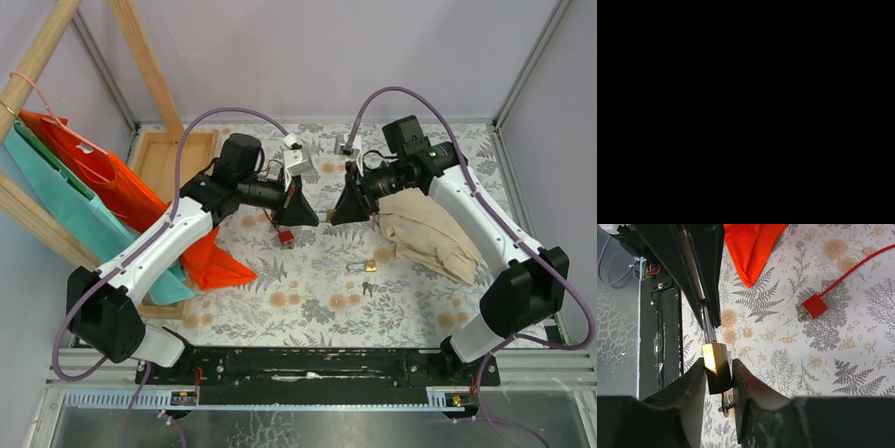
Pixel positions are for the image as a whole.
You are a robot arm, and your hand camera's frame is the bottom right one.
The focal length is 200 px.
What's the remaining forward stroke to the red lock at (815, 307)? 18.0 cm
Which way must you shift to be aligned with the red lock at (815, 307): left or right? Right
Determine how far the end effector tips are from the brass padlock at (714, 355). 2.8 cm
